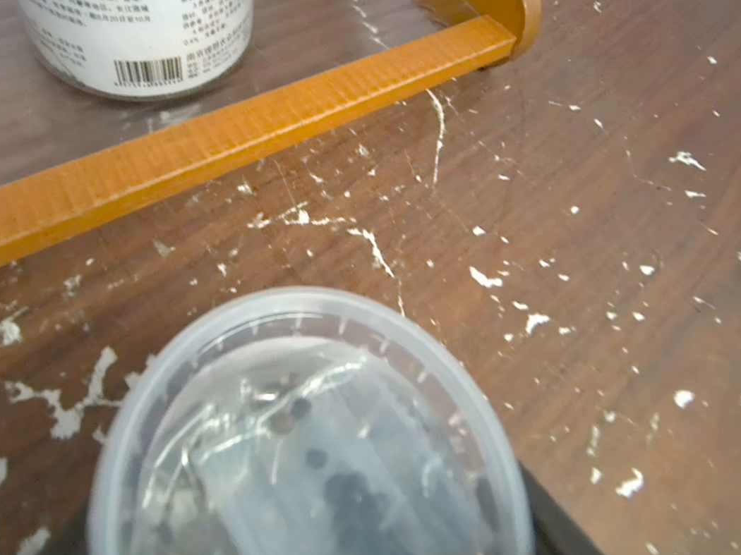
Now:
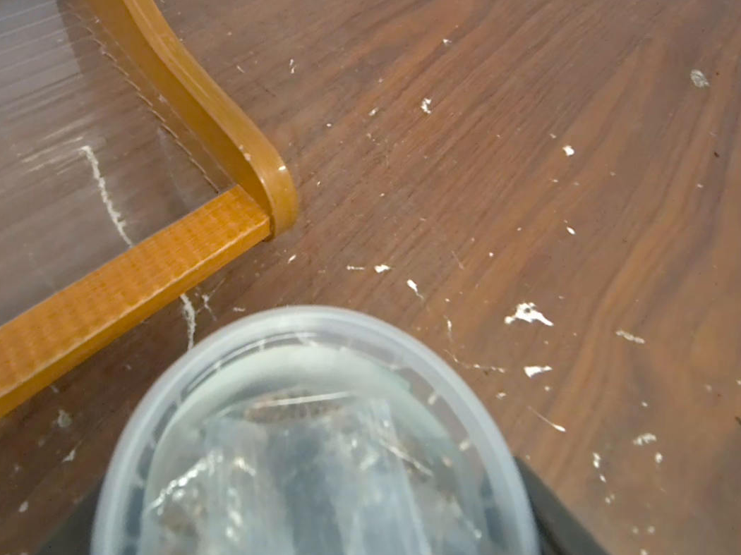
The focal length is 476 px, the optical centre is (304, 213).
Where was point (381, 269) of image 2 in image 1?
[574, 108]
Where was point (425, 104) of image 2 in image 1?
[596, 5]
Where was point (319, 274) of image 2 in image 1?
[528, 102]
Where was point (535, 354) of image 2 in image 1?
[693, 184]
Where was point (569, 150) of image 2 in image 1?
[713, 60]
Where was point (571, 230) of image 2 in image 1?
[717, 114]
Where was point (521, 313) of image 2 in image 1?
[681, 157]
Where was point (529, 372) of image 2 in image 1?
[689, 194]
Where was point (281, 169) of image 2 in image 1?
[537, 1]
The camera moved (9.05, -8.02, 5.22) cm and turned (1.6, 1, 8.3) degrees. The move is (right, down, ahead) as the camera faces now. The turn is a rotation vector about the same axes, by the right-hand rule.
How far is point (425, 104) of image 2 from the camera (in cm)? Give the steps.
In image 1: (596, 5)
Lens distortion: small, but non-square pixels can throw off triangulation
Estimated depth ≈ 23.6 cm
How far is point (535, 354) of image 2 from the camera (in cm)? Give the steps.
In image 1: (693, 184)
Lens distortion: small, but non-square pixels can throw off triangulation
Estimated depth ≈ 17.3 cm
